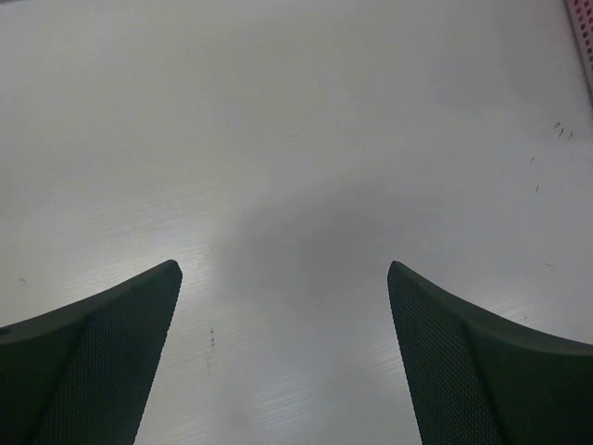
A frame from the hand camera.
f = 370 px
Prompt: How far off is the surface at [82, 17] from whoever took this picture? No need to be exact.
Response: Roughly 386 mm from the viewpoint.

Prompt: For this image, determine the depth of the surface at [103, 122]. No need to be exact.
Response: Approximately 382 mm.

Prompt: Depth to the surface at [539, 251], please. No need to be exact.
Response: 447 mm from the camera.

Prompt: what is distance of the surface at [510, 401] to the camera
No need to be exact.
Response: It's about 65 mm away.

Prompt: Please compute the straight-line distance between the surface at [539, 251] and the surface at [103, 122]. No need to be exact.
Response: Roughly 530 mm in a straight line.

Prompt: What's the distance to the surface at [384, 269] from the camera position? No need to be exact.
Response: Depth: 417 mm.

